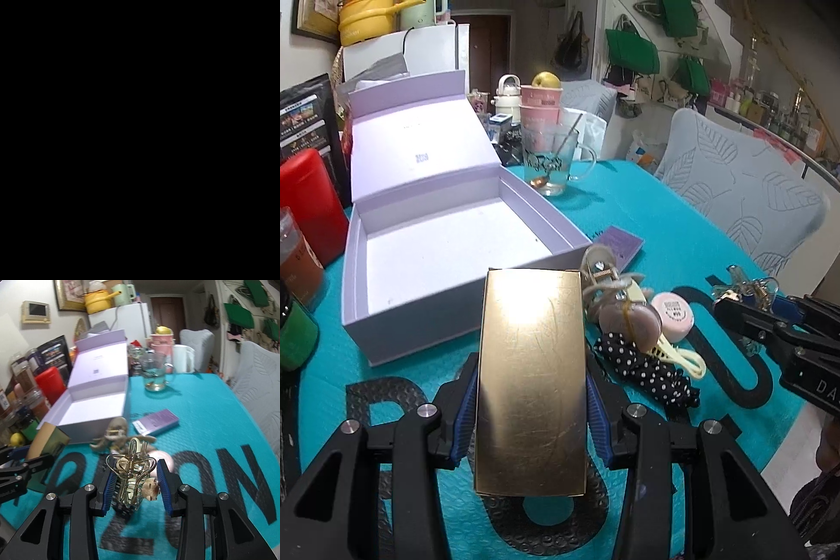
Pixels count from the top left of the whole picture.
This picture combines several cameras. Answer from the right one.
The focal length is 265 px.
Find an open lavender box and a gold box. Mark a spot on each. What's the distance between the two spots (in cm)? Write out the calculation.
Open lavender box: at (461, 301), depth ≈ 20.0 cm
Gold box: at (532, 384), depth ≈ 9.9 cm
Gap in the image plane ≈ 6.0 cm
Depth gap = 20.0 − 9.9 = 10.1 cm
Total distance = √(gap in the image plane² + depth gap²) = √(6.0² + 10.1²) = 11.7 cm
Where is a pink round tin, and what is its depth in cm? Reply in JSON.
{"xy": [674, 313], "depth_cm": 22.4}
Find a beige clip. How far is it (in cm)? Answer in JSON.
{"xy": [605, 276], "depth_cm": 21.4}
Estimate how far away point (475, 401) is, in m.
0.097
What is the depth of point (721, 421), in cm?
16.4
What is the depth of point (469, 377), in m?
0.097
